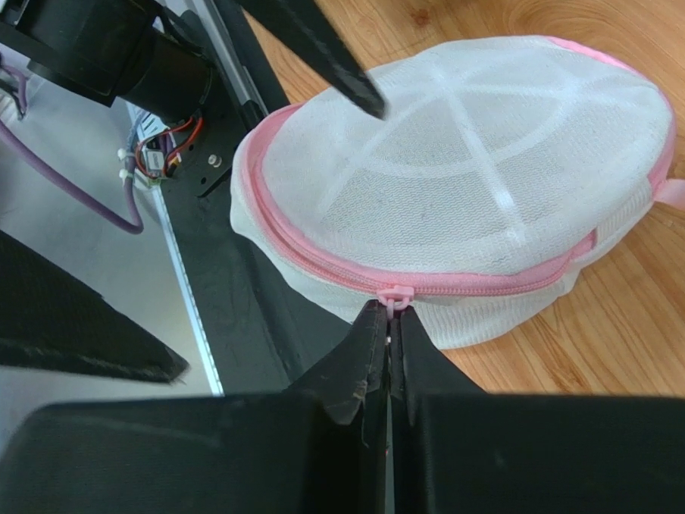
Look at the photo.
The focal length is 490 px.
The camera sees pixel (663, 312) at a depth of 21.3 centimetres.
Subtracting the depth of pixel (389, 376) from that of pixel (505, 291) gives 4.5 centimetres.
Measured from the camera, the farther of pixel (379, 27) and pixel (2, 89) is pixel (2, 89).
In camera coordinates, pixel (6, 95) has a depth of 70.6 centimetres.
Seen from the camera, pixel (186, 225) lies at a depth of 42.2 centimetres.
